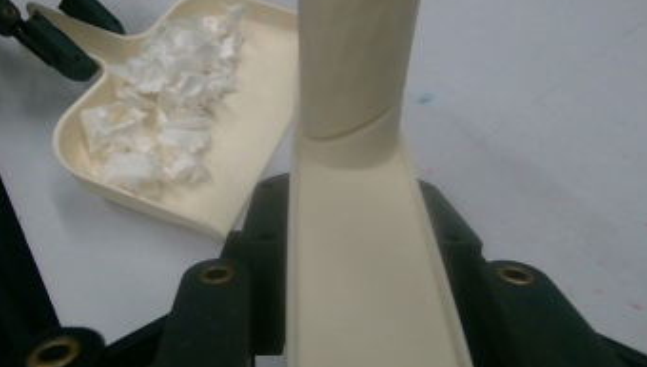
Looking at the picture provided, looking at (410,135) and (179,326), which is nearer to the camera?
(179,326)

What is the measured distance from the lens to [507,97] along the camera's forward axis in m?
0.257

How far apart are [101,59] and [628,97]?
31.7cm

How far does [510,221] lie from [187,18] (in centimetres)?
23.1

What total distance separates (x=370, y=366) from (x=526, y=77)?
25.8 cm

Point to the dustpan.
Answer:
(193, 113)

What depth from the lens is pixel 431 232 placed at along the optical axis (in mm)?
84

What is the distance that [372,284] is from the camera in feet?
0.245

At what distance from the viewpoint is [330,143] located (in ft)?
0.330

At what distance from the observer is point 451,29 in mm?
309

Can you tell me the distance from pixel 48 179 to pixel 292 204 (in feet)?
0.671

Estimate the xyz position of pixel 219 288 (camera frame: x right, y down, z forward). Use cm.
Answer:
(-1.7, 1.8, 6.8)

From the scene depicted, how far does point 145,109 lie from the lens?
228 mm

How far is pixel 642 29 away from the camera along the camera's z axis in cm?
29.7

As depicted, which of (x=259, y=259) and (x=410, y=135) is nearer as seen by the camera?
(x=259, y=259)

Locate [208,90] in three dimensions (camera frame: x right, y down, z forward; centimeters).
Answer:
(-6.9, -5.5, 24.6)

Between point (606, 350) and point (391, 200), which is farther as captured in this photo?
point (391, 200)

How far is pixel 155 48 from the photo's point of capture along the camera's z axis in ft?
0.809
